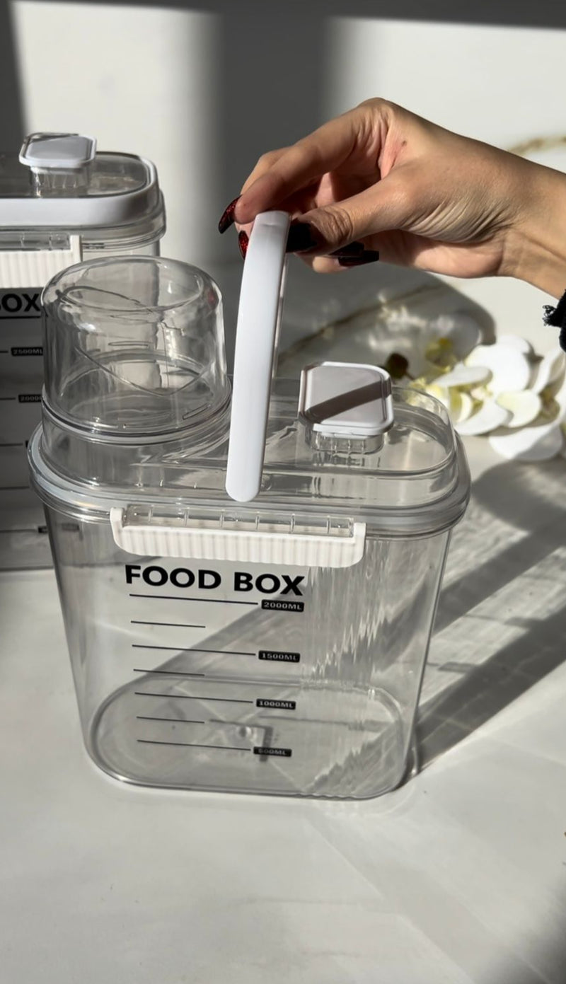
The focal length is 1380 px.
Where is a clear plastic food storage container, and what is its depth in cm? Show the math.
Pixel: (218, 570)
Edge pixels: (124, 259), (332, 794)
Span in the image = sqrt((332 - 124)^2 + (794 - 259)^2) = 574 px
Physical span: about 26.5 cm
Depth = focal length * physical span / span in the image = 1380 * 26.5 / 574 = 63.7 cm
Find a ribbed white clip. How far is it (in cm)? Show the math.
Pixel: (238, 544)
Edge pixels: (114, 536), (362, 552)
Span in the image = sqrt((362 - 114)^2 + (552 - 536)^2) = 249 px
Physical span: about 10.7 cm
Depth = focal length * physical span / span in the image = 1380 * 10.7 / 249 = 59.3 cm
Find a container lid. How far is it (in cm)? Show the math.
Pixel: (289, 476)
Edge pixels: (32, 473), (465, 470)
Span in the image = sqrt((465 - 32)^2 + (473 - 470)^2) = 433 px
Physical span: about 19.0 cm
Depth = focal length * physical span / span in the image = 1380 * 19.0 / 433 = 60.6 cm
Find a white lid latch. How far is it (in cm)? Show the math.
Pixel: (346, 400)
Edge pixels: (301, 392), (392, 407)
Span in the image = sqrt((392 - 301)^2 + (407 - 392)^2) = 92 px
Physical span: about 4.1 cm
Depth = focal length * physical span / span in the image = 1380 * 4.1 / 92 = 61.5 cm
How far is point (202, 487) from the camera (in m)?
0.596
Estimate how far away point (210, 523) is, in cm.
59.3
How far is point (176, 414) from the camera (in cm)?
61.7
